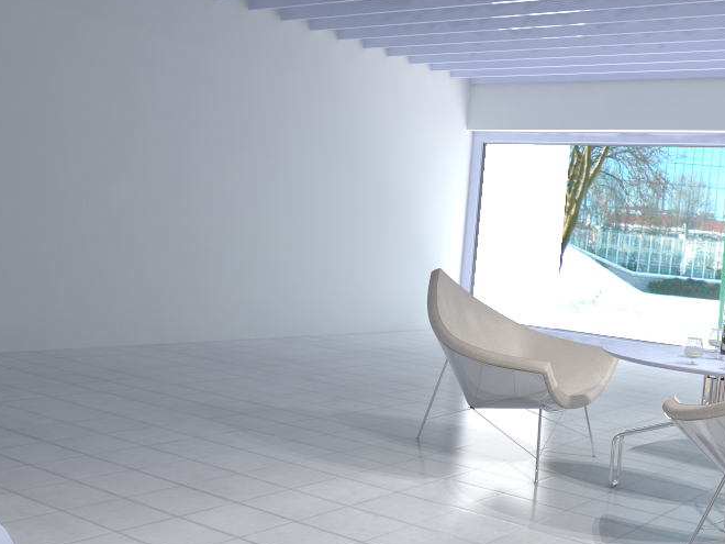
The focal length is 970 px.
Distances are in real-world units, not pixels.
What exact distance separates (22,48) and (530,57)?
13.7 feet

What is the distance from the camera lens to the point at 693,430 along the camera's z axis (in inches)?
103

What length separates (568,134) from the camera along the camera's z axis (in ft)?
30.3

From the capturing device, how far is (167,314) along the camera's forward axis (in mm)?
6847

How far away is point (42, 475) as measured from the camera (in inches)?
128

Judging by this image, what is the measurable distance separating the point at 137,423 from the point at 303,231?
3.92 meters

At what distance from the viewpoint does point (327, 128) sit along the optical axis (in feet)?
26.4

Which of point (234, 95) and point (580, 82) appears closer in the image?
point (234, 95)

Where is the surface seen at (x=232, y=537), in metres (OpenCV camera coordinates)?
(-0.37, 0.75, 2.75)

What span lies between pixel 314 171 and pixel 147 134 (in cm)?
175

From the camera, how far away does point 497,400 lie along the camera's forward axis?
3.83 metres

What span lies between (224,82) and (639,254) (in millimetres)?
5376

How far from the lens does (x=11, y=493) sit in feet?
9.87

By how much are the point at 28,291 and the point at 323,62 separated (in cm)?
319

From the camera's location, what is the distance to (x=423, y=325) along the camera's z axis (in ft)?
31.0

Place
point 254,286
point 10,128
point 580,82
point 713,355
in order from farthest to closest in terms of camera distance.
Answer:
point 580,82 > point 254,286 > point 10,128 > point 713,355

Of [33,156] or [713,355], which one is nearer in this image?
[713,355]

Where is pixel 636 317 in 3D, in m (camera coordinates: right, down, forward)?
(2.96, 0.49, 10.48)

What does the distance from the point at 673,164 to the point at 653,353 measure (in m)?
7.23

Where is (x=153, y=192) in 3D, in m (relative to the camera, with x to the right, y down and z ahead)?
(-1.42, -0.54, 6.65)

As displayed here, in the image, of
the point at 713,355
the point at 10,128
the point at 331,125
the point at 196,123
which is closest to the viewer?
the point at 713,355

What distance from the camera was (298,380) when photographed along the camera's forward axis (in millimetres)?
5656

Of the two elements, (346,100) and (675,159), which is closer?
(346,100)
